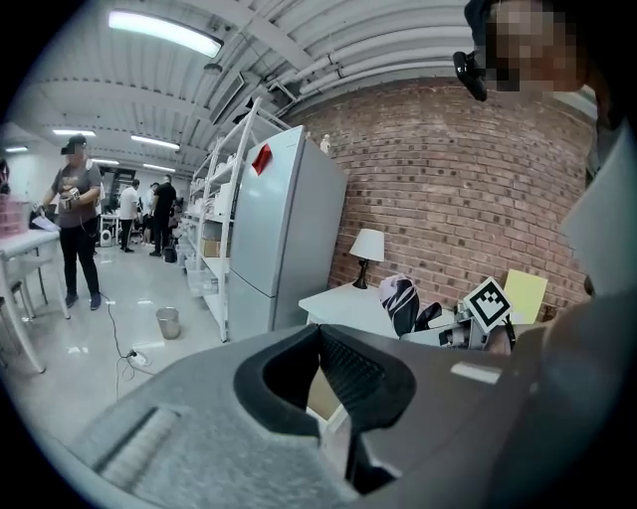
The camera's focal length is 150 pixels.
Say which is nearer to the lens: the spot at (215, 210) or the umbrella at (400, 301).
The umbrella at (400, 301), by the look of it.

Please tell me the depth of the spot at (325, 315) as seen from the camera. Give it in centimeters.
It's roughly 52.0 cm from the lens.

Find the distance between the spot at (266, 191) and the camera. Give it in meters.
The camera is 0.700 m from the spot at (266, 191).

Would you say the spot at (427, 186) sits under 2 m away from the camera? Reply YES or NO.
YES

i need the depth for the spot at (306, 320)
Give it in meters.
I'd estimate 1.006 m.

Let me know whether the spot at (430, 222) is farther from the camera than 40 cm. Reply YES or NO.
YES

